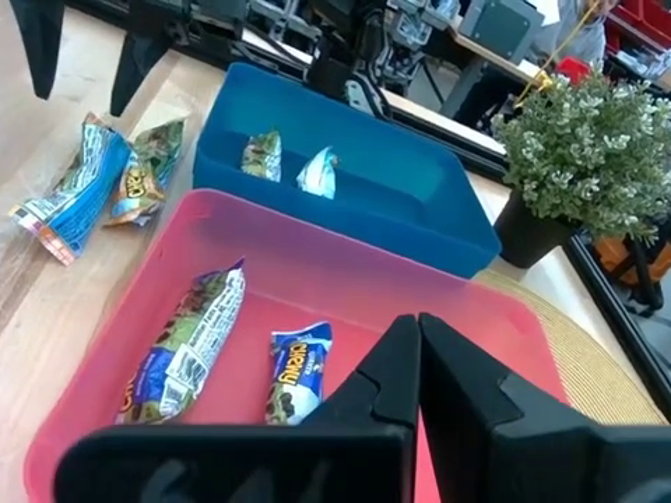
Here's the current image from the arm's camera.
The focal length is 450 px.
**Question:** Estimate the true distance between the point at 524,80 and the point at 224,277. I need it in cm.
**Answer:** 216.6 centimeters

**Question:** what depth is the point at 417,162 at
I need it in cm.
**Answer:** 49.5 centimeters

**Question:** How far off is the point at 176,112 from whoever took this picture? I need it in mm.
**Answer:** 446 millimeters

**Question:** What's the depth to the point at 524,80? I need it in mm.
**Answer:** 2054 millimeters

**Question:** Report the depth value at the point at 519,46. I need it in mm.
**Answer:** 2003 millimeters

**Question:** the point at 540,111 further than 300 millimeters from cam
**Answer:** Yep

